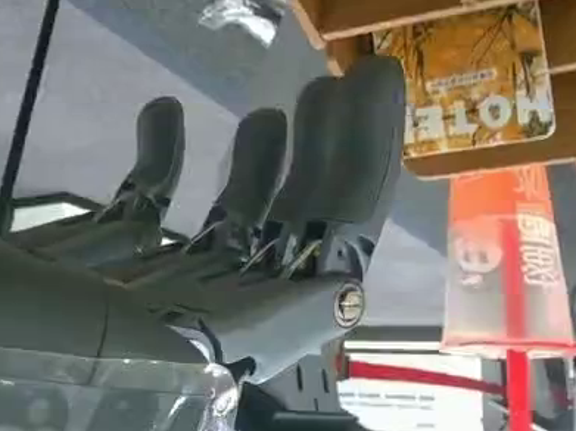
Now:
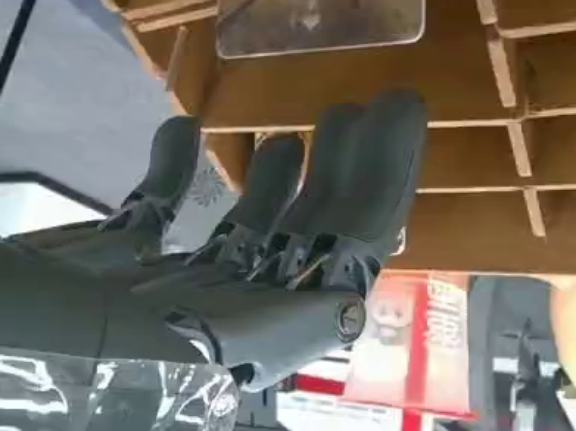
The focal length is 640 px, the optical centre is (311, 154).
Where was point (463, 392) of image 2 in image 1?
[568, 325]
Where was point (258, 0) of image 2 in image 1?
out of view
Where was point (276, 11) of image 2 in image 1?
out of view
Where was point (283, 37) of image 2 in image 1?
out of view
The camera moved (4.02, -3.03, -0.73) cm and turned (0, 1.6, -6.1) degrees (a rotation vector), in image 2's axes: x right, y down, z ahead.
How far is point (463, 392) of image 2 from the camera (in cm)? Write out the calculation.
Same point in image 1: (568, 325)
Lens distortion: small
With the camera's turn undone = (568, 325) rotated by (0, -1.6, 6.1) degrees = (528, 348)
Shift in x = 528 - 463 = 65 px
Pixels from centre = 528 - 311 = 217 px
Depth = (focal length * move right - pixels from centre * move ahead) / shift = (640 * 4.02 - 217 * (-0.73)) / 65 = (2572.8 - (-158.41)) / 65 = 2731.21 / 65 = 42.0 cm
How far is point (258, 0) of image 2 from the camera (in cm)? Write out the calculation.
Same point in image 1: out of view, so can't triangulate
Depth by eye ~ 16.3 cm
